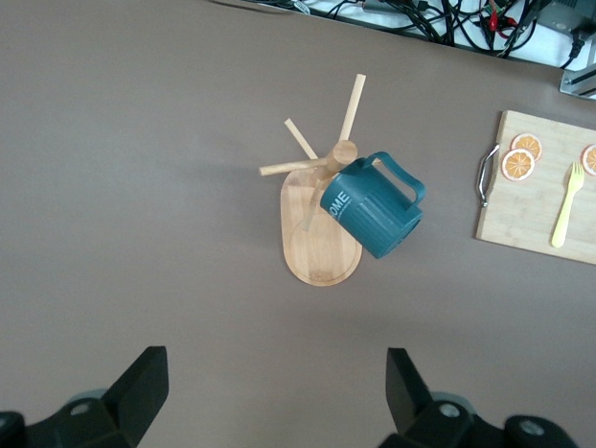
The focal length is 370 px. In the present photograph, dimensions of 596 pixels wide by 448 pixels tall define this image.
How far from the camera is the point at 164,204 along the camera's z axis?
0.64 meters

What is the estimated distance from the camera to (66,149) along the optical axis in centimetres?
62.9

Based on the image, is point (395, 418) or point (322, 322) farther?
point (322, 322)

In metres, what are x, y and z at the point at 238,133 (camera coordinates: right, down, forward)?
(-0.104, -0.157, 0.649)

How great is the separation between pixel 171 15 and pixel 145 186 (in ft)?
0.97

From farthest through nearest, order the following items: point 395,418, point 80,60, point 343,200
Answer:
point 80,60
point 343,200
point 395,418

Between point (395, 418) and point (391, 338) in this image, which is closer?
point (395, 418)

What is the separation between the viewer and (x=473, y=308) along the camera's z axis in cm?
68.3

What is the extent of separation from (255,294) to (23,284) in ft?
1.29

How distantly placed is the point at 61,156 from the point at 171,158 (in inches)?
7.25

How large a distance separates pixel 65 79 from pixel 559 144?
87.5 centimetres

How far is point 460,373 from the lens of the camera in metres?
0.68

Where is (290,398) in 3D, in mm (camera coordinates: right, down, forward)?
(-13, 315, 663)

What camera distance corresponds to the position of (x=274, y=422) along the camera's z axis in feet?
2.17

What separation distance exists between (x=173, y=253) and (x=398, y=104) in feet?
1.57

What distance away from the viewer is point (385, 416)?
0.68m

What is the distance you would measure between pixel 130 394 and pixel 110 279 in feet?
1.92

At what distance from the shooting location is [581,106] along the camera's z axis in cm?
68.7

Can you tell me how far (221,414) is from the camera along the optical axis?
656mm

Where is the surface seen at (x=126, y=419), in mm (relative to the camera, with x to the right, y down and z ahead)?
(-55, 63, 118)

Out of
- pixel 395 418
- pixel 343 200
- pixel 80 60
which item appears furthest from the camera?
pixel 80 60

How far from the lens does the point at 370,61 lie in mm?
663

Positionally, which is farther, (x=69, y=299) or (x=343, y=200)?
(x=69, y=299)
